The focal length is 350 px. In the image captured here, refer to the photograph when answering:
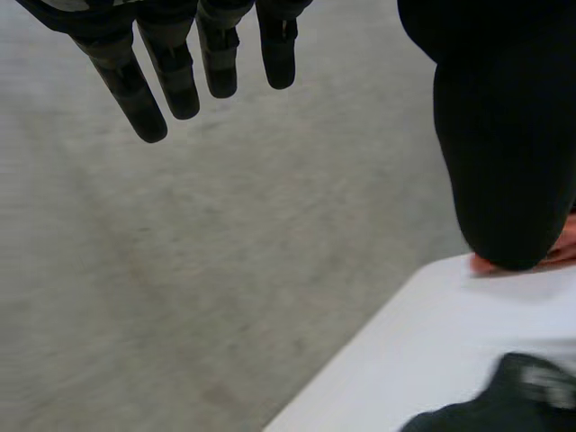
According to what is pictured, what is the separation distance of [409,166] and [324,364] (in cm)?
60.7

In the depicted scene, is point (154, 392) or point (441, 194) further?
point (441, 194)

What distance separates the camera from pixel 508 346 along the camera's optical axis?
17.72 inches

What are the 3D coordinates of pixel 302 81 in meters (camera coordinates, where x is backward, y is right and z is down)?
(-0.897, 0.036, -0.350)

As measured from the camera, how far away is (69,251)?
576 mm

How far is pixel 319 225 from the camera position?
824 millimetres

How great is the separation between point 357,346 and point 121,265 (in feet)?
1.58

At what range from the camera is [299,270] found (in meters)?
0.77

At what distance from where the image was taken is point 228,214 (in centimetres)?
72.0

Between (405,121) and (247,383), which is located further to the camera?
(405,121)

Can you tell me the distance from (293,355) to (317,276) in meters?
0.17

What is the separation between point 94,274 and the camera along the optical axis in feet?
1.92

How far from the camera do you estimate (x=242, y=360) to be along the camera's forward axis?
0.66 metres

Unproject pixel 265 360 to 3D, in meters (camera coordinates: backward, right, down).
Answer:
(-0.683, -0.046, 0.274)

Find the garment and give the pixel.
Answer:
[513, 400]

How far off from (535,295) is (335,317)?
0.39 m

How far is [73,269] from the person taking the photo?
573 mm

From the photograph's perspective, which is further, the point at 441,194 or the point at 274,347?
the point at 441,194
